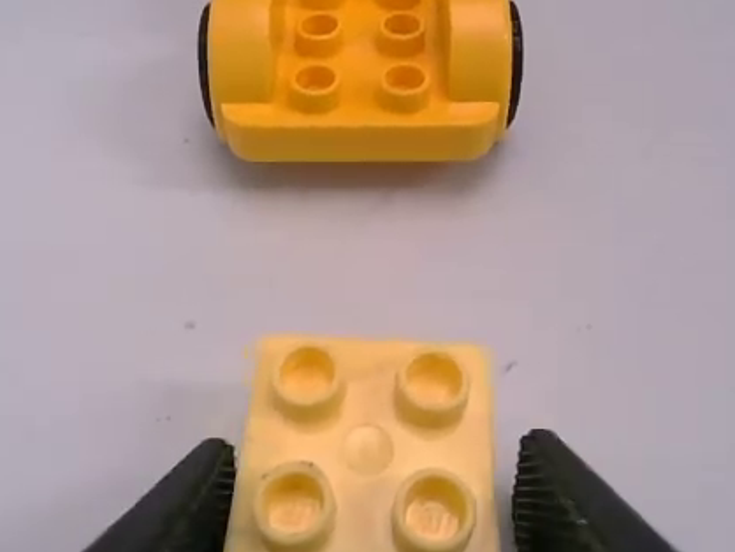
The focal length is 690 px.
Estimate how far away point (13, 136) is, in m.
0.149
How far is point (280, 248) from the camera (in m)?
0.131
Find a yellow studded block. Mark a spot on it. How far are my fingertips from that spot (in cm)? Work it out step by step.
Where the fingertips would meet: pixel (379, 473), depth ≈ 9.5 cm
Yellow studded block: pixel (363, 530), depth ≈ 7.8 cm
Ahead = object depth − fingertip depth = 7.8 − 9.5 = -1.7 cm
Right of the fingertips ≈ -0.2 cm
Down from the fingertips ≈ 0.0 cm
Straight-line distance = √(ahead² + right² + down²) = √((-1.7)² + (-0.2)² + 0.0²) = 1.7 cm
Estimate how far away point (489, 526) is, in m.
0.078
